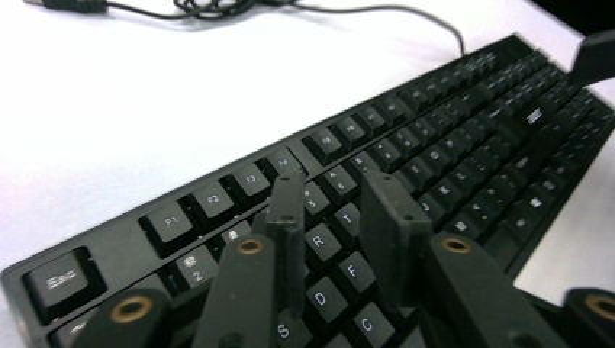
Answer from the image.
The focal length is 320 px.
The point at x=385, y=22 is 0.0 cm above the table.
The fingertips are 5.2 cm off the table.
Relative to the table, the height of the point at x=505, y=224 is 1.9 cm.
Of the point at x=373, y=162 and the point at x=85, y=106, the point at x=85, y=106 is lower.
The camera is 14.5 cm above the table.
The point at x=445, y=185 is 2.1 cm above the table.
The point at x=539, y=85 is 2.0 cm above the table.
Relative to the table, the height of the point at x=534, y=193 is 1.9 cm.
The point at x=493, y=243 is 2.0 cm above the table.
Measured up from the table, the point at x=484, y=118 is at 2.1 cm.
